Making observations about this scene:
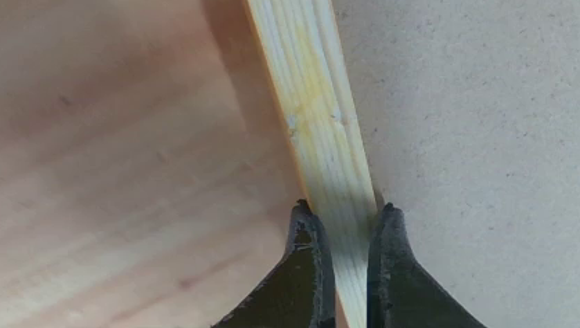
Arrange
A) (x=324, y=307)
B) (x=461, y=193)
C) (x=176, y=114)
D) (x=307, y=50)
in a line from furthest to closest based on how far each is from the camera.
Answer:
(x=461, y=193)
(x=176, y=114)
(x=307, y=50)
(x=324, y=307)

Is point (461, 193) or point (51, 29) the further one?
point (461, 193)

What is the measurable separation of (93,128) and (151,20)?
27 mm

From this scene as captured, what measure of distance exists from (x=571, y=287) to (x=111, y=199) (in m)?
0.142

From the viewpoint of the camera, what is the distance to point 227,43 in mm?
129

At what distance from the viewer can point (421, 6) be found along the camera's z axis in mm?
129

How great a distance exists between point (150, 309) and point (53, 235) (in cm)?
3.4

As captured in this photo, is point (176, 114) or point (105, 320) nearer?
point (176, 114)

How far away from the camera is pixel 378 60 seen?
0.134 metres

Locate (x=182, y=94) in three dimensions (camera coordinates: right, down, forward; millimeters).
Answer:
(-23, -15, 133)

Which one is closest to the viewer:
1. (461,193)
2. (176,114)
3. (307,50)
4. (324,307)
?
(324,307)

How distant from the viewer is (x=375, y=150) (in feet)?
0.479

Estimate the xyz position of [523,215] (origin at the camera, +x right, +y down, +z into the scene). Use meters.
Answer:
(0.067, 0.015, 0.166)

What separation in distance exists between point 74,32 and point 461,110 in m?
0.088

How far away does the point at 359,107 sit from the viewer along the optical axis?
0.458 feet

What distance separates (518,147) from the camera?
0.153 meters

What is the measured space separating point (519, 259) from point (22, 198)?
0.439 ft

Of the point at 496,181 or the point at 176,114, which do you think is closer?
the point at 176,114

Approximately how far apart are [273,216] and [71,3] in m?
0.070

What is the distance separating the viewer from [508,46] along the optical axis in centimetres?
13.8

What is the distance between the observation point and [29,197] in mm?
138

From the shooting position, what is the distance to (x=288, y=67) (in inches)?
4.53

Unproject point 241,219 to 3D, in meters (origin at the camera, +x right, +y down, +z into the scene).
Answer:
(-0.012, 0.014, 0.155)
